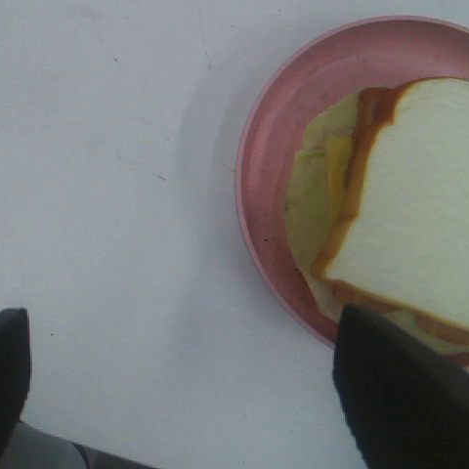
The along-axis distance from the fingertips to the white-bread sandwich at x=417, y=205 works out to 142 millimeters.
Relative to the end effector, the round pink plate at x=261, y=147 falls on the right.
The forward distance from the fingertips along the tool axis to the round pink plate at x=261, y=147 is 197 millimeters.
